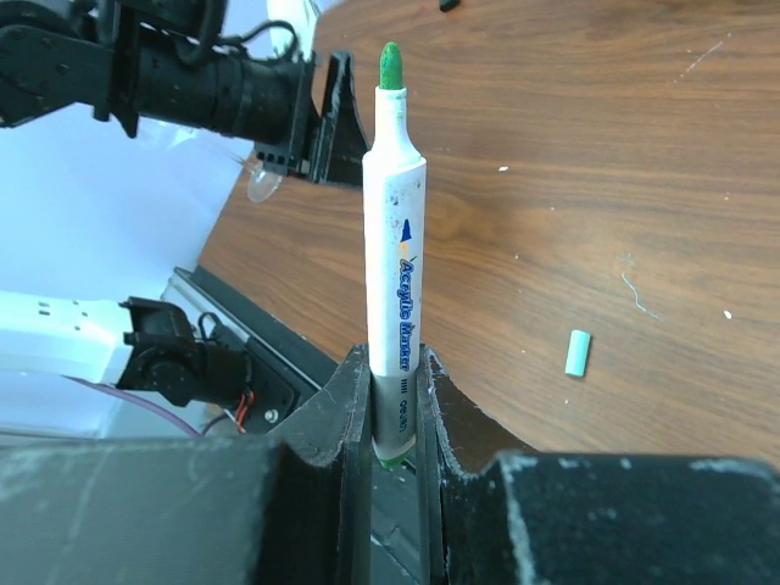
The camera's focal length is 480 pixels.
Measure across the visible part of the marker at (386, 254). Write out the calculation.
True size ≈ 1.2 cm
Edge pixels: (366, 254), (422, 254)
Size in pixels = 422 - 366 = 56 px
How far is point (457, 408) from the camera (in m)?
0.10
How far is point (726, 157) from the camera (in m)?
0.31
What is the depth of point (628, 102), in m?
0.37
